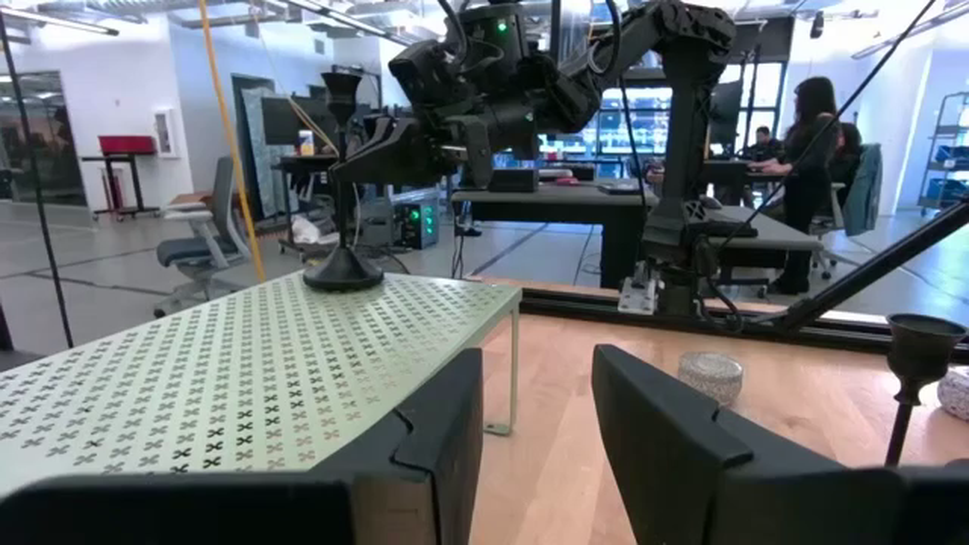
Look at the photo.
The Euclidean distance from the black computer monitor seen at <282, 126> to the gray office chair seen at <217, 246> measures 171.5 cm.
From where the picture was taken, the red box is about 508.8 cm away.
